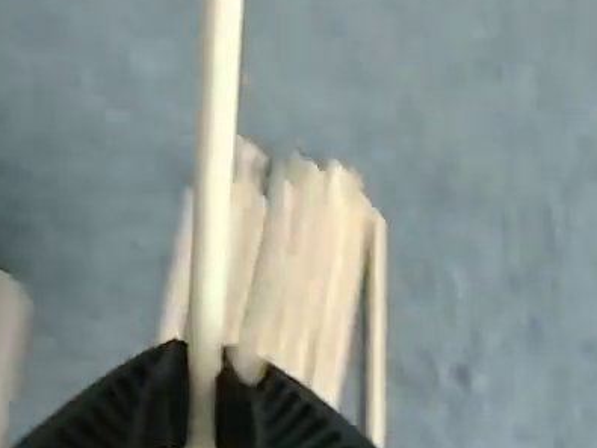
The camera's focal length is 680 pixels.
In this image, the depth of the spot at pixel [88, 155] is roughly 11.1 in.
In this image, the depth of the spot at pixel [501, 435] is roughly 10.4 in.
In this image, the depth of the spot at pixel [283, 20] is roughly 11.9 in.
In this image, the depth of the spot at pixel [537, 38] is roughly 12.0 in.
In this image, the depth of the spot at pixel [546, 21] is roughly 12.1 in.
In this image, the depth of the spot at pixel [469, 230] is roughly 11.2 in.
